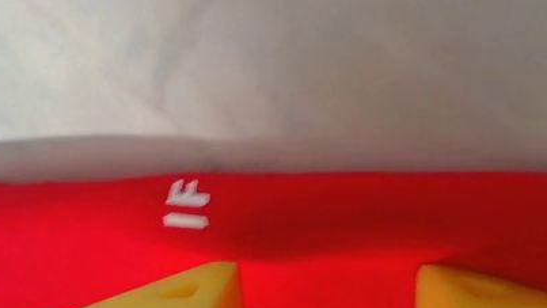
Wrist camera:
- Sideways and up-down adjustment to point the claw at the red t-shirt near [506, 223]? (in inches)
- right by 1.0 inches; up by 0.9 inches
